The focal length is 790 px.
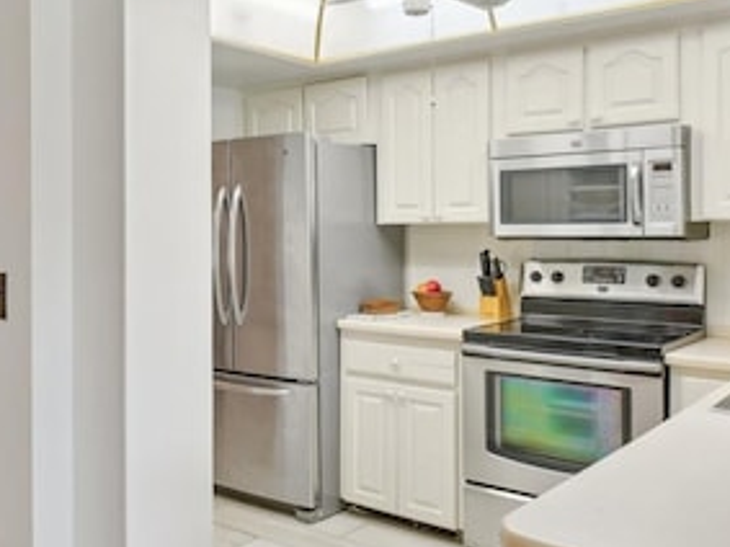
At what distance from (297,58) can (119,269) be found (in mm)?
2135

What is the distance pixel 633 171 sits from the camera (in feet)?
10.9

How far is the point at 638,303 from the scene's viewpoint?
364 centimetres

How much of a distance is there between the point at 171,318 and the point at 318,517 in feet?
6.24

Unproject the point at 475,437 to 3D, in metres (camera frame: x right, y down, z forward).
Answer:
(0.43, 0.66, 3.35)

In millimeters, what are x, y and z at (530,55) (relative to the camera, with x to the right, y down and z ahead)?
(710, -970, 3590)

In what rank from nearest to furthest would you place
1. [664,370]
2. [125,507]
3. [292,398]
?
1. [125,507]
2. [664,370]
3. [292,398]

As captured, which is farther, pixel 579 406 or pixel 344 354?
pixel 344 354

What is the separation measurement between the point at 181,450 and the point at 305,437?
5.25 ft

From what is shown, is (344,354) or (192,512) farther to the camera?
(344,354)

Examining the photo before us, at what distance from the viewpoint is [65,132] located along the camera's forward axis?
76.4 inches

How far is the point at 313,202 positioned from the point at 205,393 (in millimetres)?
1632

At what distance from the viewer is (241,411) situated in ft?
12.3

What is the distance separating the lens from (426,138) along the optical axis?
12.7 feet

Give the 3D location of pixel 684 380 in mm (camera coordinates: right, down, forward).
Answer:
(1093, 367, 2974)

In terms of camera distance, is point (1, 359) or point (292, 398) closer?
point (1, 359)

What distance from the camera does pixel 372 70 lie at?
3.95 meters

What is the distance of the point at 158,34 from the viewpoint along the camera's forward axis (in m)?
1.94

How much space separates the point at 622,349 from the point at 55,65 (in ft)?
7.31

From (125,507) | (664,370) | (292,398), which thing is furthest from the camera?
(292,398)

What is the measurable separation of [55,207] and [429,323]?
2.10m

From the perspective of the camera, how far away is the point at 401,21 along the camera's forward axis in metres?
3.62

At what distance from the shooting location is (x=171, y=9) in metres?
1.97
